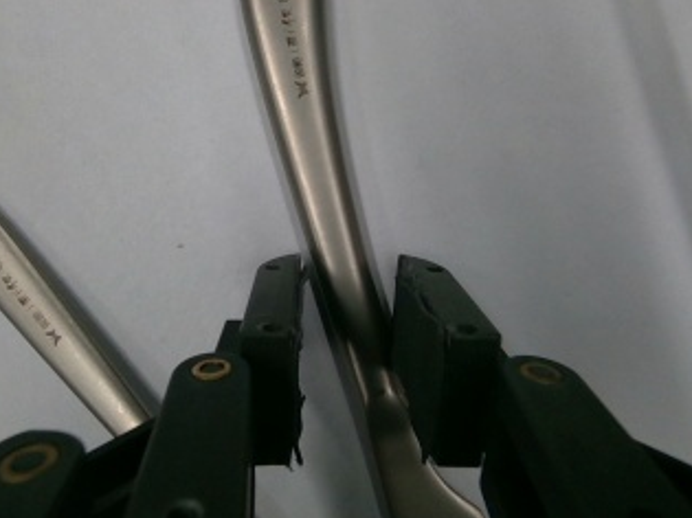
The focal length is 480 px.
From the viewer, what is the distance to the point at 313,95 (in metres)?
0.09

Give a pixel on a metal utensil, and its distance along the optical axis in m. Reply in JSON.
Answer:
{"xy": [330, 216], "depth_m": 0.092}

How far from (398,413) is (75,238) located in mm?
79

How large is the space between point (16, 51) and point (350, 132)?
76mm

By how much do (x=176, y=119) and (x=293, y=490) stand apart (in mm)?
79

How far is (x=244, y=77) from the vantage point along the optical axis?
0.09 m

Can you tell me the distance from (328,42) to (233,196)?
0.03 m

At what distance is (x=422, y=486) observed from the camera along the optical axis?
95 mm

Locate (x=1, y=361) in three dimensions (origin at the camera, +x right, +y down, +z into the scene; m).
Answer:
(-0.080, 0.024, 0.103)

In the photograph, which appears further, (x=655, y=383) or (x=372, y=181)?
(x=655, y=383)

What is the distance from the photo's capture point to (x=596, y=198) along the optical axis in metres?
0.11

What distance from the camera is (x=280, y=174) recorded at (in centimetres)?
9.1

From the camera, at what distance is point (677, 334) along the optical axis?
116 mm

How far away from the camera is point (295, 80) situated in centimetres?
8.9

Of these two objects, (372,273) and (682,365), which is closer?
(372,273)

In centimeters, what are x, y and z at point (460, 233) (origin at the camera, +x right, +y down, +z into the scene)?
(2.5, -0.6, 11.0)

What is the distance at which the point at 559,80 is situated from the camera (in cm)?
11.0
